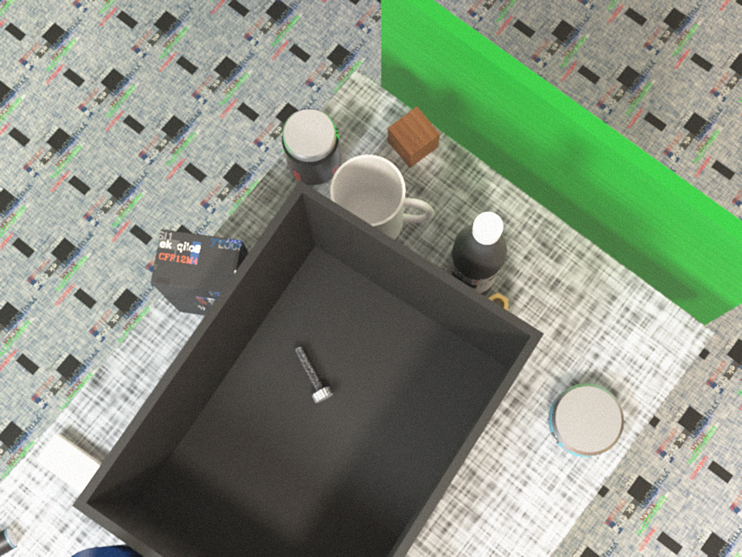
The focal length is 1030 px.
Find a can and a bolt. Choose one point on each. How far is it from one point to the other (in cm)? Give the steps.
Can: at (586, 420), depth ≈ 121.2 cm
Bolt: at (314, 378), depth ≈ 124.4 cm
Difference in the image plane ≈ 32.4 cm
Depth difference = 124.4 − 121.2 = 3.2 cm
Total distance = √(difference in the image plane² + depth difference²) = √(32.4² + 3.2²) = 32.6 cm
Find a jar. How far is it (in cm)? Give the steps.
Position in the image: (311, 146)
Edges: (284, 154), (339, 139)
Apparent size = √((339 − 284)² + (154 − 139)²) = 57 px
Actual size ≈ 6.8 cm
Distance = focal length × actual size / apparent size = 1030 × 6.8 / 57 = 122.9 cm
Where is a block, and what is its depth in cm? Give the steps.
Position in the image: (69, 462)
Edges: (58, 475), (79, 447)
Apparent size = √((79 − 58)² + (475 − 447)²) = 35 px
Actual size ≈ 4.0 cm
Distance = focal length × actual size / apparent size = 1030 × 4.0 / 35 = 117.7 cm
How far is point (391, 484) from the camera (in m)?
1.229
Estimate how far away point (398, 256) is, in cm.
108.3
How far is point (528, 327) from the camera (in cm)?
105.0
